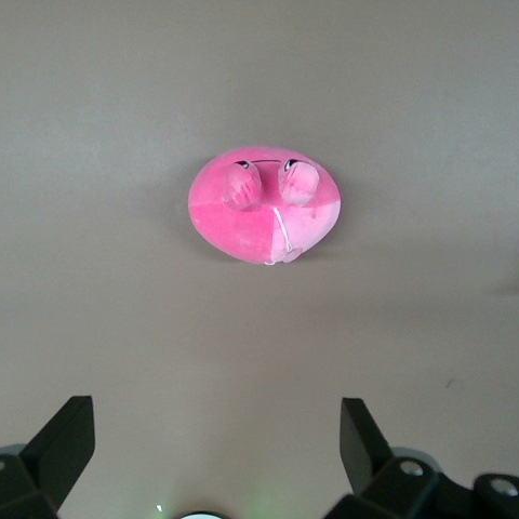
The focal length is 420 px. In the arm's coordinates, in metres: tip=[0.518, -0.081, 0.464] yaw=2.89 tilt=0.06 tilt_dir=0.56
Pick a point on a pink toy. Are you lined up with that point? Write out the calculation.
Pink toy: at (265, 204)
Spot straight below the gripper: (249, 264)
Offset right in the picture ≈ 0.023 m
Offset up in the picture ≈ 0.086 m
Picture right, in the arm's axes = (cos(yaw), sin(yaw)) = (cos(2.89), sin(2.89)) = (-0.969, 0.249)
Picture up, in the arm's axes = (-sin(yaw), cos(yaw)) = (-0.249, -0.969)
Move = offset right * picture right + offset up * picture up = 0.023 * (-0.969, 0.249) + 0.086 * (-0.249, -0.969) = (-0.044, -0.078) m
Goal = tip + move = (0.518, -0.081) + (-0.044, -0.078) = (0.474, -0.159) m
Distance to move = sqrt((-0.044)^2 + (-0.078)^2) = 0.090 m
Lined up (within 0.02 m)? 0.090 >= 0.02, so no
